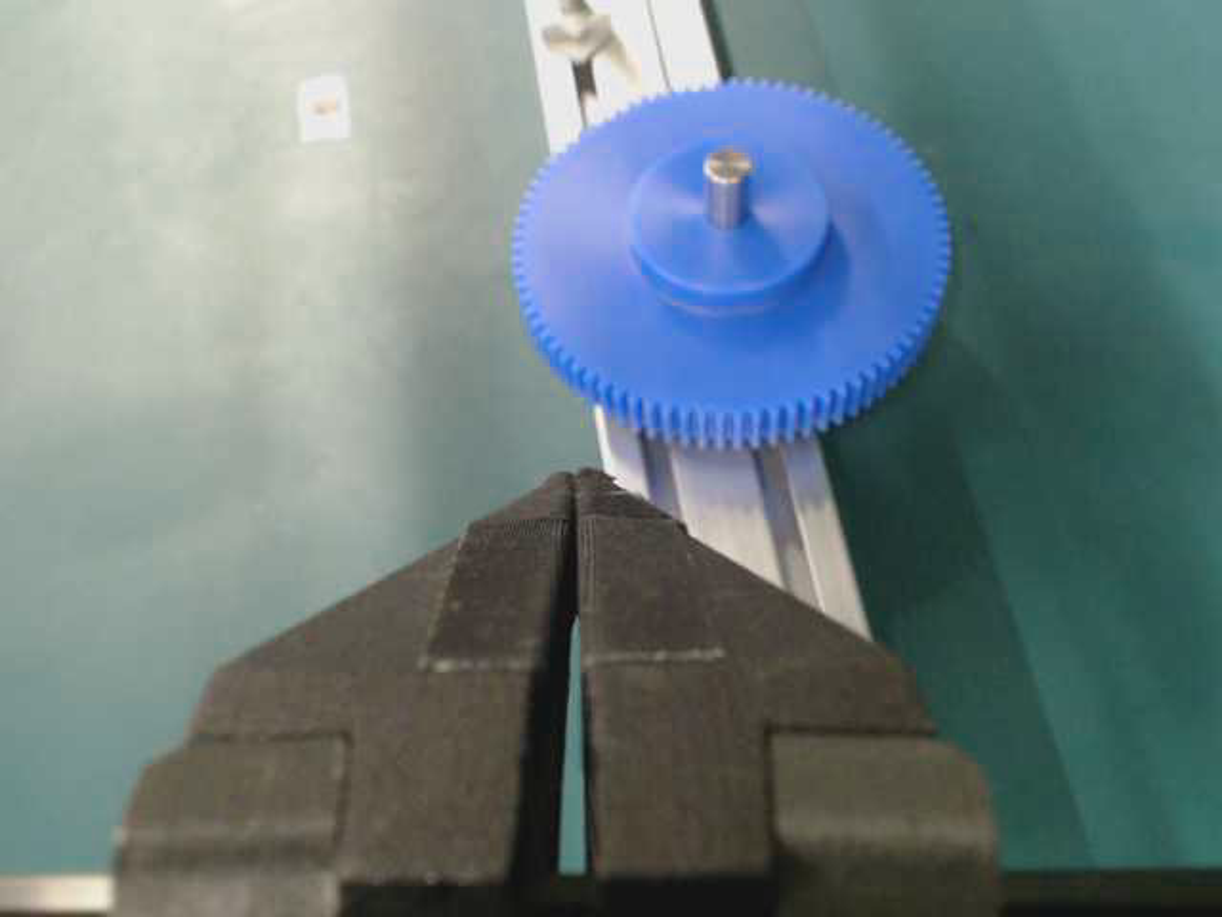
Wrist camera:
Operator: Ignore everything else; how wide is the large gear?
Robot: 11.4 centimeters
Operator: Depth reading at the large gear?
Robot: 31.7 centimeters
